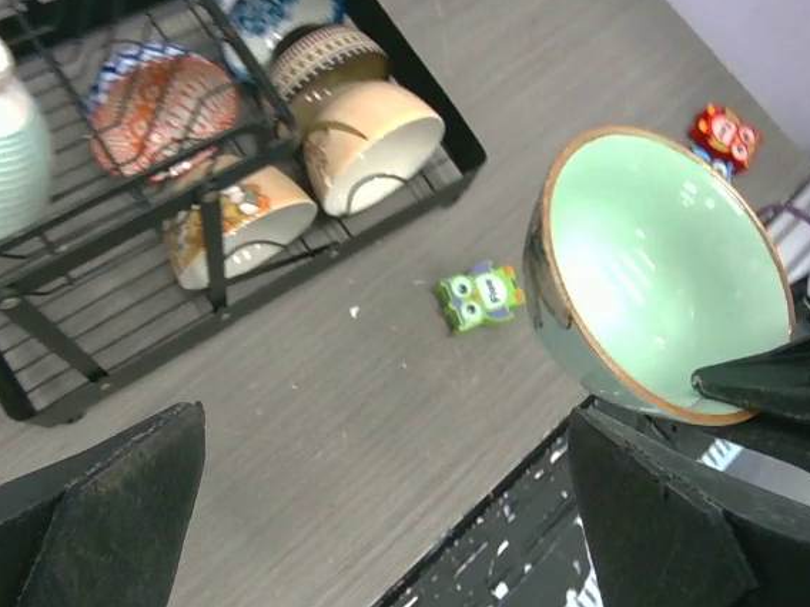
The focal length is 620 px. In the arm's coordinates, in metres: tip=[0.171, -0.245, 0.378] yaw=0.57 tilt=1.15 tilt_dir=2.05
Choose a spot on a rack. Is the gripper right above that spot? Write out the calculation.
Rack: pixel (60, 299)
Going straight down, the gripper lands at: (296, 478)
Offset right in the image ≈ -0.192 m
Offset up in the image ≈ 0.135 m
Image right, in the arm's axes = (cos(yaw), sin(yaw)) = (cos(0.57), sin(0.57)) = (0.842, 0.540)
Image up, in the arm's axes = (-sin(yaw), cos(yaw)) = (-0.540, 0.842)
Move = offset right * image right + offset up * image up = -0.192 * (0.842, 0.540) + 0.135 * (-0.540, 0.842) = (-0.235, 0.010) m
Target = tip + move = (0.171, -0.245) + (-0.235, 0.010) = (-0.064, -0.235) m
Length of the move = sqrt((-0.235)^2 + 0.010^2) = 0.235 m
Lined up (within 0.02 m)? 0.235 >= 0.02, so no
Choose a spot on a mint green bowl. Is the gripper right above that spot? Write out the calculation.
Mint green bowl: pixel (658, 291)
Going straight down, the gripper lands at: (296, 478)
Offset right in the image ≈ 0.136 m
Offset up in the image ≈ 0.067 m
Image right, in the arm's axes = (cos(yaw), sin(yaw)) = (cos(0.57), sin(0.57)) = (0.842, 0.540)
Image up, in the arm's axes = (-sin(yaw), cos(yaw)) = (-0.540, 0.842)
Move = offset right * image right + offset up * image up = 0.136 * (0.842, 0.540) + 0.067 * (-0.540, 0.842) = (0.078, 0.130) m
Target = tip + move = (0.171, -0.245) + (0.078, 0.130) = (0.249, -0.115) m
Length of the move = sqrt(0.078^2 + 0.130^2) = 0.152 m
Lined up (within 0.02 m)? 0.152 >= 0.02, so no
